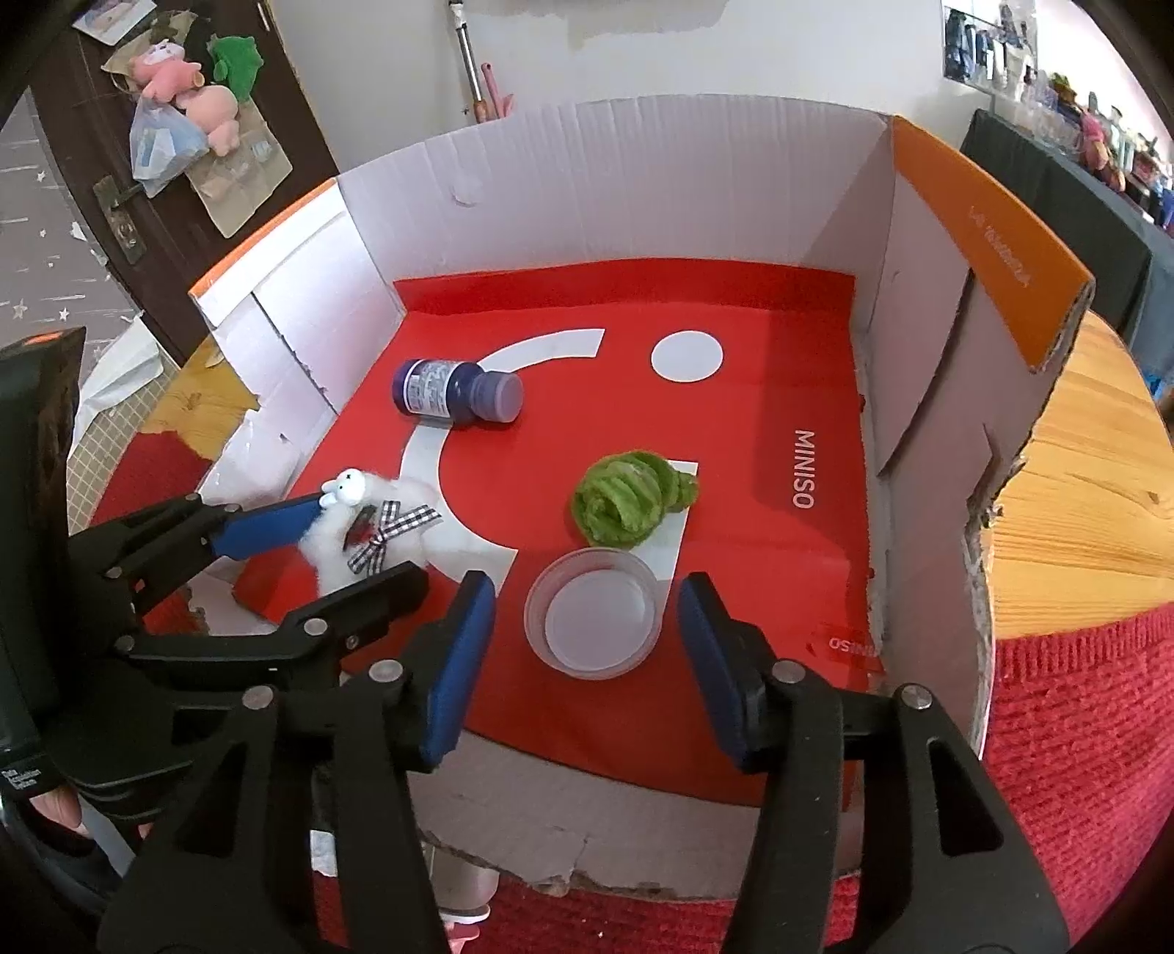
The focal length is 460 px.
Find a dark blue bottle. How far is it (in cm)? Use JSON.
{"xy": [458, 392], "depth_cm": 18.0}
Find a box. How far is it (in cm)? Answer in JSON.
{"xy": [943, 402], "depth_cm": 9.7}
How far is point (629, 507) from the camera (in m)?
0.12
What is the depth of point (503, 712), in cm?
12.1
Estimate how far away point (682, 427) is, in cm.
17.2
